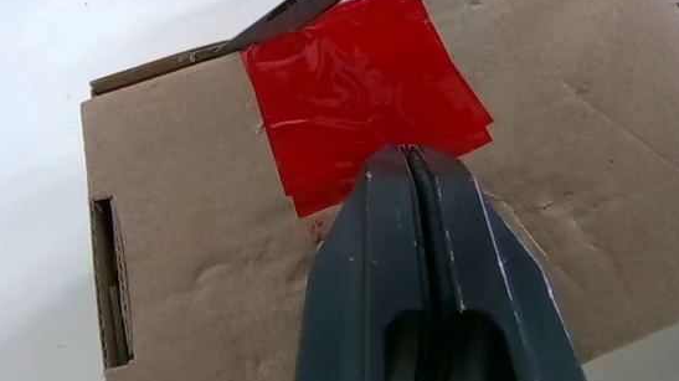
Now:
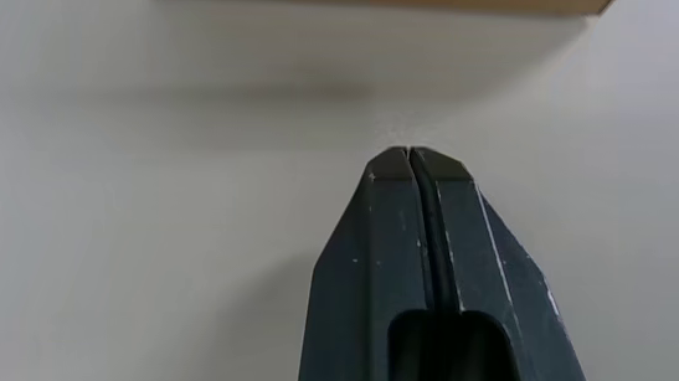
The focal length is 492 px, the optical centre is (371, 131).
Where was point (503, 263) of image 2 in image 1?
on the gripper
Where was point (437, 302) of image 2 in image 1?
on the gripper
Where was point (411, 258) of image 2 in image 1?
on the gripper
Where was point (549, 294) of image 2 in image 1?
on the gripper
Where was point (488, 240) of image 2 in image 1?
on the gripper
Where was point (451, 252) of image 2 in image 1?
on the gripper
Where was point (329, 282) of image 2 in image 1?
on the gripper
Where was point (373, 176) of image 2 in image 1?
on the gripper
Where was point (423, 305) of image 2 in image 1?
on the gripper
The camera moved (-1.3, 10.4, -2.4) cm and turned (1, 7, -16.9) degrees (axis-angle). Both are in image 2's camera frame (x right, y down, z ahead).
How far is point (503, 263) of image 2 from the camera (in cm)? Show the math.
Match in image 1: it moves with the camera, so can't triangulate
Estimated depth ~ 6.3 cm
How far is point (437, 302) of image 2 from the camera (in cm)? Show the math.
Match in image 1: it moves with the camera, so can't triangulate
Estimated depth ~ 6.0 cm
